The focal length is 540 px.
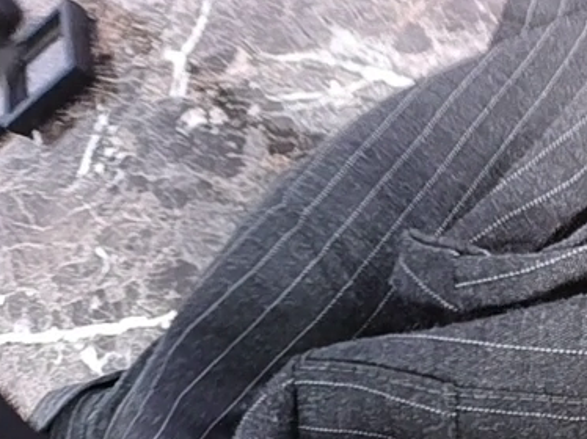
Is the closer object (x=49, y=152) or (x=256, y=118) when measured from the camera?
(x=256, y=118)

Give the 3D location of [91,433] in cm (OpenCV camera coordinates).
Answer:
(-6.9, 7.2, 16.5)

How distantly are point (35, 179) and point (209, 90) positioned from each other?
13.3 cm

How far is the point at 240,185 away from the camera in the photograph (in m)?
0.237

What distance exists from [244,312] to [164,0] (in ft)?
0.737

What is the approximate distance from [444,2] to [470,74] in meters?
0.056

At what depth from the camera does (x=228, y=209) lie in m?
0.237

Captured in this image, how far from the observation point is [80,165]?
0.290 meters

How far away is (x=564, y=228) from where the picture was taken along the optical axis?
12.6cm

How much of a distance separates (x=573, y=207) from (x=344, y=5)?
155 millimetres

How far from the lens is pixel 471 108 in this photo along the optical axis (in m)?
0.172

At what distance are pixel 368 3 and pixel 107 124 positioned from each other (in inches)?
6.11

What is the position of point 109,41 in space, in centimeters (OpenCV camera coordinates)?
(-11.2, -11.2, 30.8)

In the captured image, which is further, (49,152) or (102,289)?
(49,152)

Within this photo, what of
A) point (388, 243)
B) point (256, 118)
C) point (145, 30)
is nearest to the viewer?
point (388, 243)

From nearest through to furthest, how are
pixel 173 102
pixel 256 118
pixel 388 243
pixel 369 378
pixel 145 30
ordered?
1. pixel 369 378
2. pixel 388 243
3. pixel 256 118
4. pixel 173 102
5. pixel 145 30

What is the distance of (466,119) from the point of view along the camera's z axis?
0.170 m

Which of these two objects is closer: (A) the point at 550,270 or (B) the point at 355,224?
(A) the point at 550,270

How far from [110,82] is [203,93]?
7.3cm

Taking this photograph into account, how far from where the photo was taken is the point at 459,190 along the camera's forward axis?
0.156m

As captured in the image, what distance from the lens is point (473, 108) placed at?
17.3 cm

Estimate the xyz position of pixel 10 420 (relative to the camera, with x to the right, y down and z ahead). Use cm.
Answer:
(-6.0, 4.1, 9.7)

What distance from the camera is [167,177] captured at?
25.8cm
